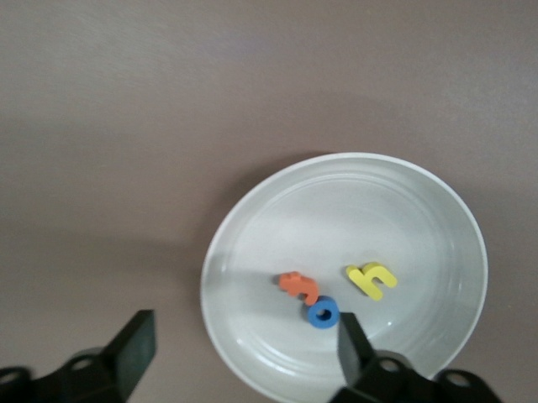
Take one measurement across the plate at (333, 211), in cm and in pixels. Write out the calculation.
Physical span ≈ 19.5 cm
Edges: (202, 307), (482, 241)
Span in pixels = √((482 − 202)² + (307 − 241)²) = 288 px
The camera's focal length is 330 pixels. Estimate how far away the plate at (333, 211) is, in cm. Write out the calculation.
Distance = focal length × physical span ÷ span in pixels = 330 × 19.5 ÷ 288 = 22.3 cm
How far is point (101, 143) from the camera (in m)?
0.22
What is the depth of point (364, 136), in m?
0.22
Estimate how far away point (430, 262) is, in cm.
23.8
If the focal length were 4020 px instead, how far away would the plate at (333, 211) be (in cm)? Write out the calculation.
Distance = focal length × physical span ÷ span in pixels = 4020 × 19.5 ÷ 288 = 272.2 cm
